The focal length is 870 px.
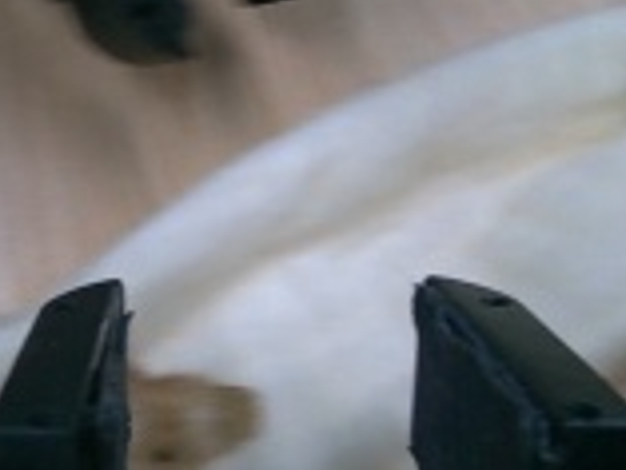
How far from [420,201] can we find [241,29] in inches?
2.74

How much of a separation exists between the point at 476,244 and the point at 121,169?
70mm

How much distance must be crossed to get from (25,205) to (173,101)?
0.04 metres

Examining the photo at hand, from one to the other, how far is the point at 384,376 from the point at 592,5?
104mm

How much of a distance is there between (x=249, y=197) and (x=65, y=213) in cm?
5.2

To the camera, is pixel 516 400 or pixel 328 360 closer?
pixel 516 400

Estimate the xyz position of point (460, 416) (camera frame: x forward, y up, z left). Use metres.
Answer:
(0.083, -0.017, -0.014)

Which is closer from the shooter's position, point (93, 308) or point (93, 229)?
point (93, 308)

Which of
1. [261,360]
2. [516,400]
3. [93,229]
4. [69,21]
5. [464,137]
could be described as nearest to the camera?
[516,400]

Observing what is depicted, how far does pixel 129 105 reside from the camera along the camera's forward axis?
172 millimetres

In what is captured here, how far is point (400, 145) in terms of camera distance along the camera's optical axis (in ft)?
0.42

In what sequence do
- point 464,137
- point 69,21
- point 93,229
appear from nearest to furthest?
point 464,137
point 93,229
point 69,21

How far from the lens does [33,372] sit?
7.5 cm

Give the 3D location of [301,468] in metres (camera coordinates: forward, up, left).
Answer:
(0.102, -0.028, 0.002)

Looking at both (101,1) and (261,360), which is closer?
(261,360)

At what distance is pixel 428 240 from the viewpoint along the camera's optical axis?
12.9 cm

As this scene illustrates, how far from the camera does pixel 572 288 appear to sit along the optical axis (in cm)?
12.3

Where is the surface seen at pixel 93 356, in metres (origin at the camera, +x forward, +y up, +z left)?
(0.079, -0.011, 0.021)

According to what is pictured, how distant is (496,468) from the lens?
7.6 cm

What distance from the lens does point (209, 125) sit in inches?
6.64

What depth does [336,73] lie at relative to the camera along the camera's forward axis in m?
0.17

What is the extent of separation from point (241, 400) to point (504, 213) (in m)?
0.05

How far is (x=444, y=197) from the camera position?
133 mm
